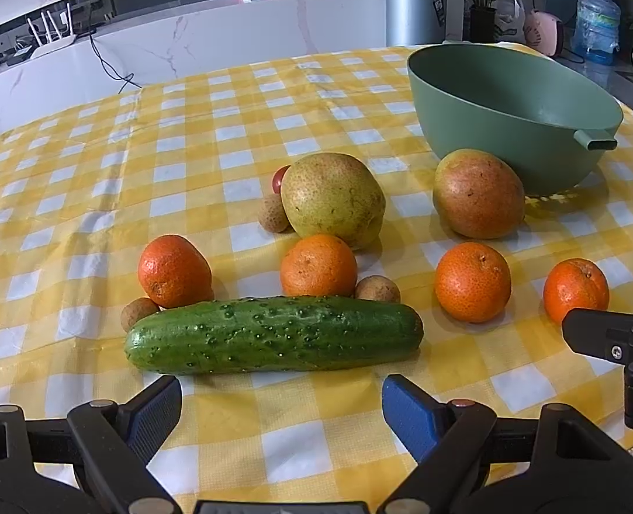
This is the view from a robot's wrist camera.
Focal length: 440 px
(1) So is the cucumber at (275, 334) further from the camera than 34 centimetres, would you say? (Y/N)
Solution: N.
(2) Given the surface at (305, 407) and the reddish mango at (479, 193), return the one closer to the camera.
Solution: The surface at (305, 407) is nearer.
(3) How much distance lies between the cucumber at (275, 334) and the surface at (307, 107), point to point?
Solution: It comes to 33.0 centimetres.
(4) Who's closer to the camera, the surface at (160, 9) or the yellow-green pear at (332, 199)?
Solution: The yellow-green pear at (332, 199), it seems.
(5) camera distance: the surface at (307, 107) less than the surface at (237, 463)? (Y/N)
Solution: N.
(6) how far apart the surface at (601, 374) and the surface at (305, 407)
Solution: It's about 17.4 centimetres.
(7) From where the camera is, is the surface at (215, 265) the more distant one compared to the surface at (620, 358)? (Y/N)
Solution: Y.
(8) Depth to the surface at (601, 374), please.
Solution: The camera is 20.9 centimetres from the surface at (601, 374).
